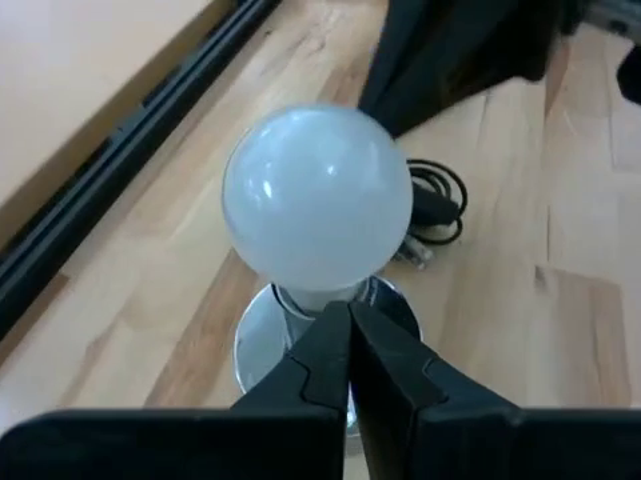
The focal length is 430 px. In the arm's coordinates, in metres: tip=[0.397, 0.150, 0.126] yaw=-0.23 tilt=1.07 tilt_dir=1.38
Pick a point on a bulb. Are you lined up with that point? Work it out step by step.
Bulb: pixel (318, 200)
Spot straight below the gripper: (350, 456)
Gap right in the image ≈ -0.006 m
Gap up in the image ≈ 0.025 m
Image right, in the arm's axes = (cos(yaw), sin(yaw)) = (cos(-0.23), sin(-0.23)) = (0.974, -0.228)
Image up, in the arm's axes = (-sin(yaw), cos(yaw)) = (0.228, 0.974)
Move = gap right · image right + gap up · image up = -0.006 · (0.974, -0.228) + 0.025 · (0.228, 0.974) = (0.000, 0.026) m
Target = tip + move = (0.397, 0.150) + (0.000, 0.026) = (0.397, 0.176) m
Distance to move = √(0.000² + 0.026²) = 0.026 m
Lined up (within 0.02 m)? 0.026 ≥ 0.02, so no
